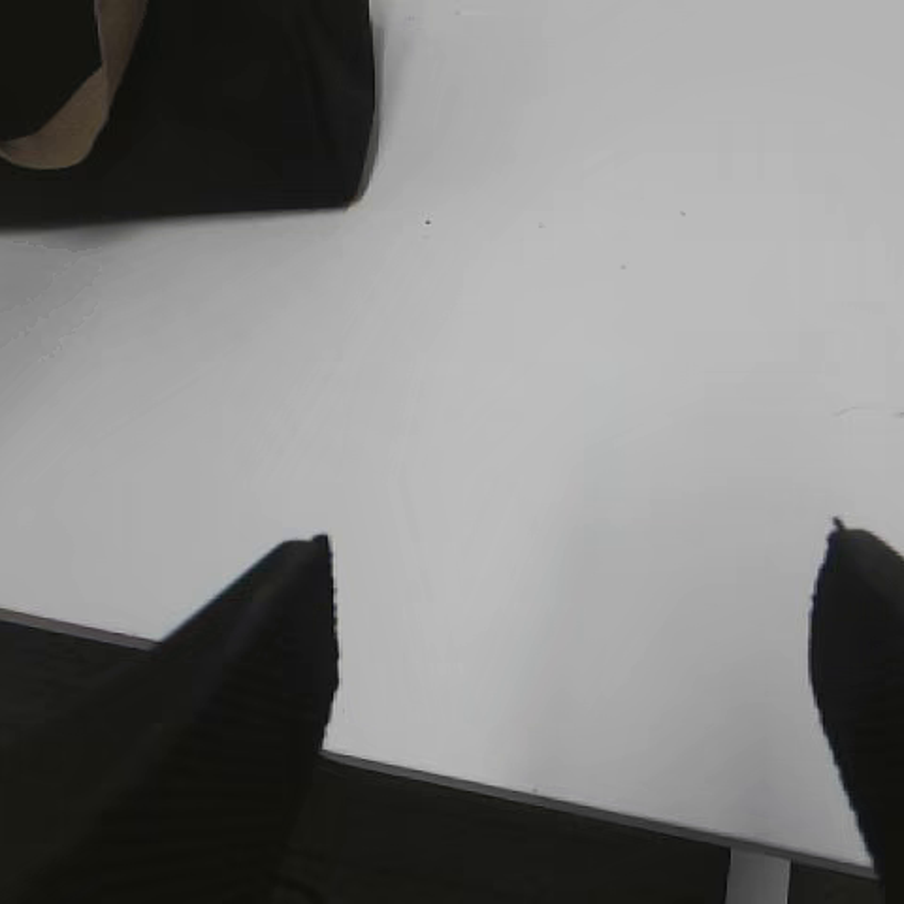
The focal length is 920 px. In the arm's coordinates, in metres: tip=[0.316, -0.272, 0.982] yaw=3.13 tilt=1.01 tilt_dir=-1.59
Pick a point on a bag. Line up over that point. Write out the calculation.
Bag: pixel (209, 96)
Going straight down, the gripper lands at: (560, 862)
Offset right in the image ≈ -0.151 m
Offset up in the image ≈ 0.292 m
Image right, in the arm's axes = (cos(yaw), sin(yaw)) = (cos(3.13), sin(3.13)) = (-1.000, 0.012)
Image up, in the arm's axes = (-sin(yaw), cos(yaw)) = (-0.012, -1.000)
Move = offset right × image right + offset up × image up = -0.151 × (-1.000, 0.012) + 0.292 × (-0.012, -1.000) = (0.147, -0.294) m
Goal = tip + move = (0.316, -0.272) + (0.147, -0.294) = (0.463, -0.566) m
Length of the move = √(0.147² + (-0.294)²) = 0.329 m
Lined up to begin with (within 0.02 m)? 0.329 ≥ 0.02, so no
